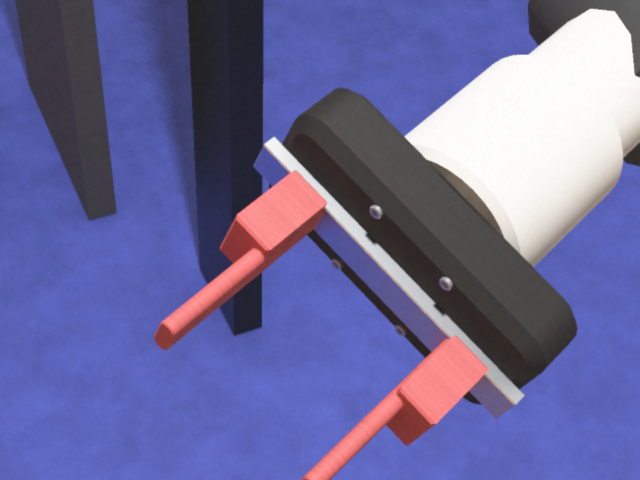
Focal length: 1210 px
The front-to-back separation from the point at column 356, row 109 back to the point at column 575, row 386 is 1.1 m.
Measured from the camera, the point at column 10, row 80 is 1.9 m away.
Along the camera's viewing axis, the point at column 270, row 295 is 1.6 m out.
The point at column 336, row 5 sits 2.1 m from the camera.
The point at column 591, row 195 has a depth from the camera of 0.5 m.
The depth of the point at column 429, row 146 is 0.4 m.
